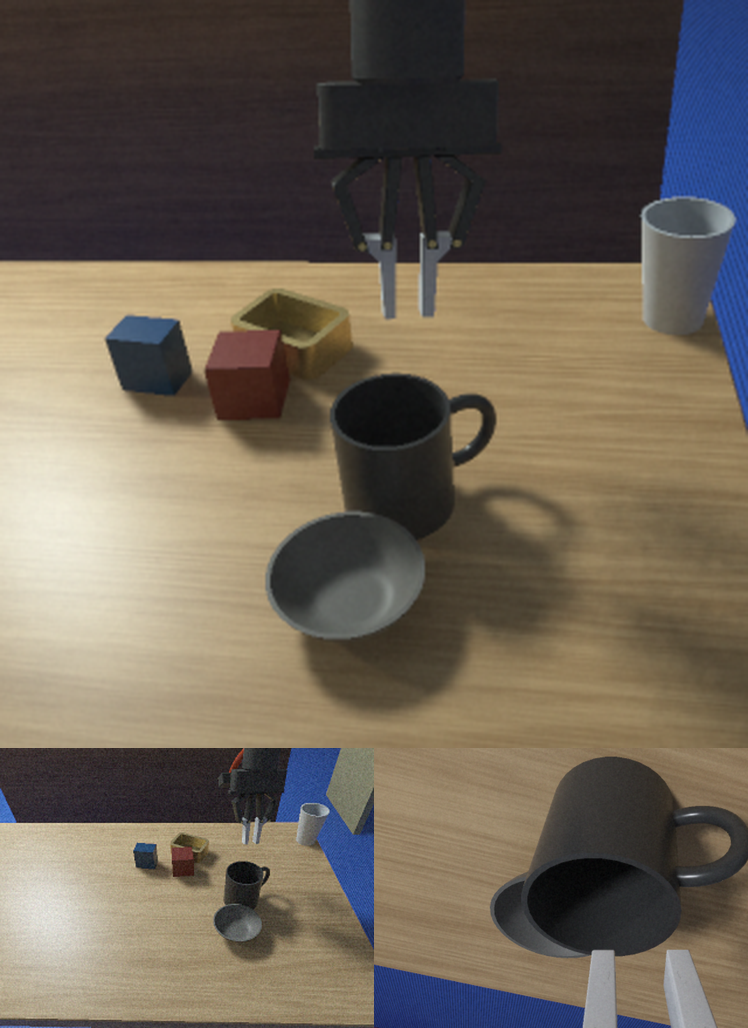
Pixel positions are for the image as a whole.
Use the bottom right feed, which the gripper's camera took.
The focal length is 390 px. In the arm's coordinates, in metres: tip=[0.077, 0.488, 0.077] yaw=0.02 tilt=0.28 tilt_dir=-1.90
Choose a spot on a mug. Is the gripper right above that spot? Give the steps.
Mug: at (627, 831)
Where the gripper would land: (642, 866)
Gap right in the image ≈ -0.007 m
Gap up in the image ≈ 0.004 m
Image right, in the arm's axes = (cos(yaw), sin(yaw)) = (cos(0.02), sin(0.02)) = (1.000, 0.020)
Image up, in the arm's axes = (-sin(yaw), cos(yaw)) = (-0.020, 1.000)
Move = gap right · image right + gap up · image up = -0.007 · (1.000, 0.020) + 0.004 · (-0.020, 1.000) = (-0.007, 0.004) m
Target = tip + move = (0.077, 0.488) + (-0.007, 0.004) = (0.070, 0.492) m
Distance to move = √((-0.007)² + 0.004²) = 0.008 m
Lined up (within 0.02 m)? 0.008 < 0.02, so yes
